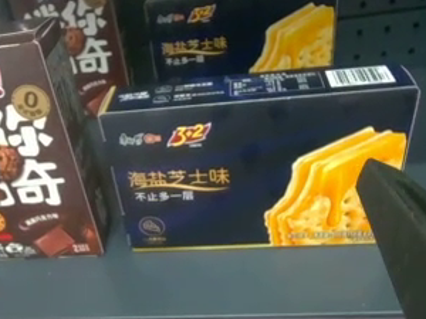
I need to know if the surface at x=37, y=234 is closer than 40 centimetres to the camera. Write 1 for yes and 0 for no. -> 1
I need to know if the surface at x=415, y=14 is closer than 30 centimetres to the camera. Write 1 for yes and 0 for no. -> 0
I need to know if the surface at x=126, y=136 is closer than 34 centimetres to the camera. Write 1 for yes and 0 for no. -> 1
